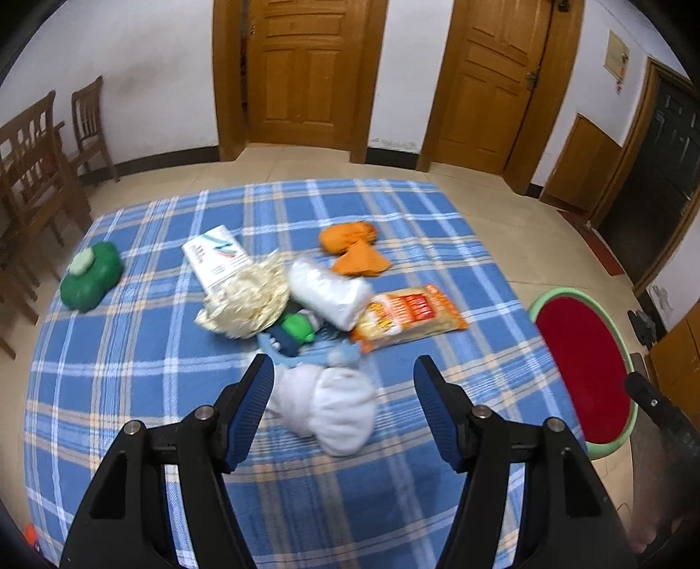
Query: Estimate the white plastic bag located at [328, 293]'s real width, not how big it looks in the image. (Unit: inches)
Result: 1.2 inches
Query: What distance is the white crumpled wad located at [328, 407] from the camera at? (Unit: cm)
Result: 13.3 centimeters
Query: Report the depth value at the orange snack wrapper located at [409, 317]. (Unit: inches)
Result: 7.8 inches
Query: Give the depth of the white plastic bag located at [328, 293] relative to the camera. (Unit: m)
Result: 0.184 meters
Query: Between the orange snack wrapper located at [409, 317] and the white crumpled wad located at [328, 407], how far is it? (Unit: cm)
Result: 9.7 centimeters
